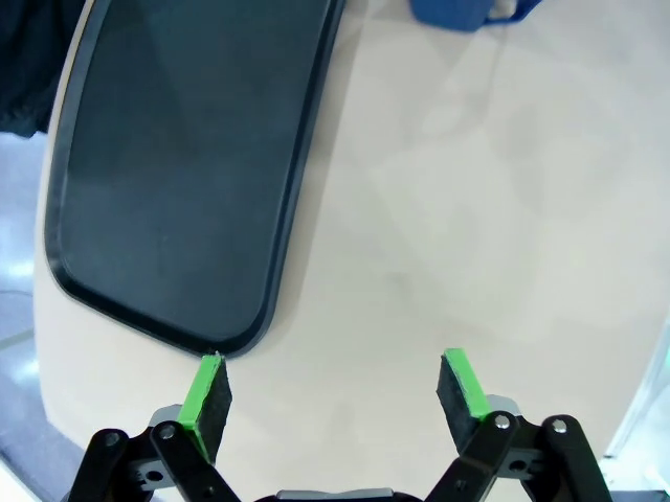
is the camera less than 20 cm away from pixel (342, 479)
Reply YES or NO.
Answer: NO
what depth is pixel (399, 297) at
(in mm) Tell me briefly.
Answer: The camera is separated from pixel (399, 297) by 250 mm.
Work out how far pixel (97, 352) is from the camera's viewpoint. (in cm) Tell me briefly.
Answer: The distance from the camera to pixel (97, 352) is 32.3 cm.
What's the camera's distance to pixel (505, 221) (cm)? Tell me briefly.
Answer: From the viewpoint of this photo, pixel (505, 221) is 22.8 cm away.
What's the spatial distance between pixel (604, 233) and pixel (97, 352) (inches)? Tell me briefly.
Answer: The actual distance between pixel (604, 233) and pixel (97, 352) is close to 17.8 in.
